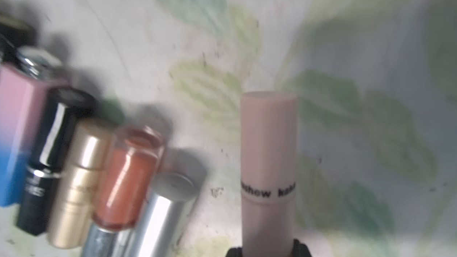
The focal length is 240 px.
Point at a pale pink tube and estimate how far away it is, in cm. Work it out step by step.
Position in the image: (269, 240)
Opposite edges: (241, 208), (294, 208)
Size in the image = 294 - 241 = 53 px
Real size ≈ 1.7 cm
Depth = focal length × real size / size in the image = 240 × 1.7 / 53 = 7.7 cm
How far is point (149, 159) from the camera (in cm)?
11.2
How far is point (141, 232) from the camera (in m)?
0.115
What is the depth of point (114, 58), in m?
0.122
